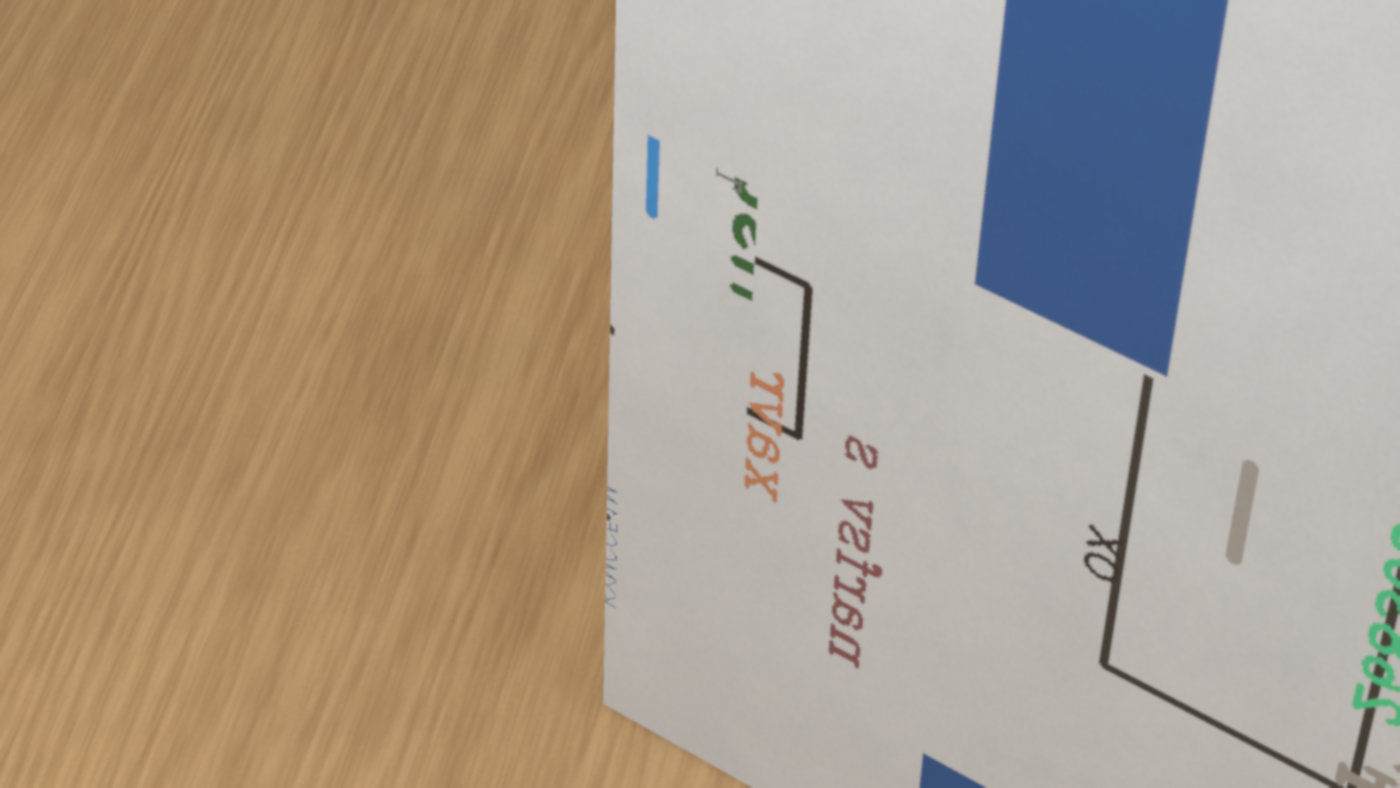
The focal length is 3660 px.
**Question:** From where the camera stands, is the spot at pixel (x=70, y=493) or the spot at pixel (x=894, y=158) closer?
**Answer:** That's the spot at pixel (x=894, y=158).

**Question:** Can you tell how far the spot at pixel (x=719, y=161) is from the camera?
**Answer:** 19.6 inches or so.

**Question:** Let me check the distance from the spot at pixel (x=1010, y=746) to the spot at pixel (x=1322, y=381).
**Answer:** Straight line: 3.9 inches.

**Question:** Need to know how much deeper the spot at pixel (x=472, y=462) is than the spot at pixel (x=1322, y=381).
**Answer:** The spot at pixel (x=472, y=462) is 7.0 inches farther back.

**Question:** how far away is the spot at pixel (x=1010, y=746) from the camera in this shot
**Answer:** It's roughly 21.0 inches from the lens.

**Question:** Tell me how far into the scene the spot at pixel (x=1261, y=674) sits, measured from the camera.
**Answer:** The depth is 19.4 inches.

